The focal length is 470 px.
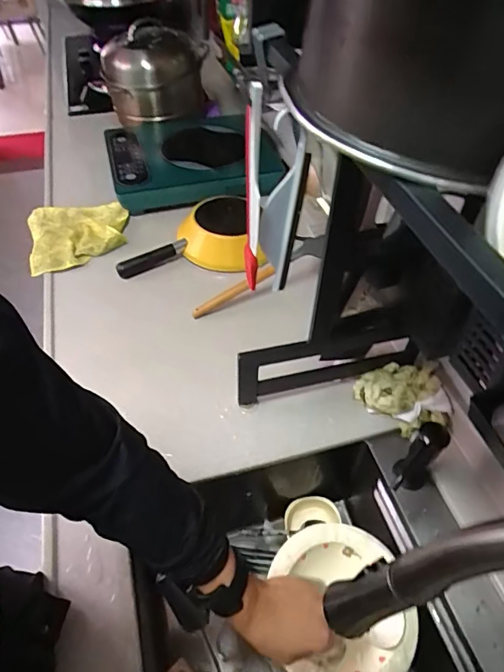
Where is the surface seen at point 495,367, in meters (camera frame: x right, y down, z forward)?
(0.263, 0.034, 0.503)

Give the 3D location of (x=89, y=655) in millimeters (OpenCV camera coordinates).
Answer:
(-181, 356, 517)

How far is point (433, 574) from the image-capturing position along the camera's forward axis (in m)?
0.258

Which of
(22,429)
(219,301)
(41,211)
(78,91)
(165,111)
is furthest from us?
(78,91)

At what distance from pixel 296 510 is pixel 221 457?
0.705 ft

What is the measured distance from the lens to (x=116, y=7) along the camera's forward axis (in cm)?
163.0

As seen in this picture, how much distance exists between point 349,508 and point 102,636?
48.2cm

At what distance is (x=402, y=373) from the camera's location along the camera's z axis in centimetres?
73.4

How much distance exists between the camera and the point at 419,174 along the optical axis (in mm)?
199

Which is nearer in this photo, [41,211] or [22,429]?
[22,429]

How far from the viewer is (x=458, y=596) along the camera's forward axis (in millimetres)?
585

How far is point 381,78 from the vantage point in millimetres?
252

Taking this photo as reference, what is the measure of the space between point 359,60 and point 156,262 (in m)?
0.741

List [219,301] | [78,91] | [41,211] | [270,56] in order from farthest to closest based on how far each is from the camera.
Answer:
[78,91], [41,211], [219,301], [270,56]

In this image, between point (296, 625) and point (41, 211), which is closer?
point (296, 625)

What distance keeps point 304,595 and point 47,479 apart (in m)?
0.324

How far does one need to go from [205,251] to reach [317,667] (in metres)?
0.790

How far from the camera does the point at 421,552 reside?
26.7cm

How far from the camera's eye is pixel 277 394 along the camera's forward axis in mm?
728

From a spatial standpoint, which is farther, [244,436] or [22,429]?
[244,436]

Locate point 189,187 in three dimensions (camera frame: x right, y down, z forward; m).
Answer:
(-0.144, -0.345, 1.080)

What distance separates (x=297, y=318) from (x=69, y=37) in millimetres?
1700

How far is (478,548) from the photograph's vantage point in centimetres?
23.0
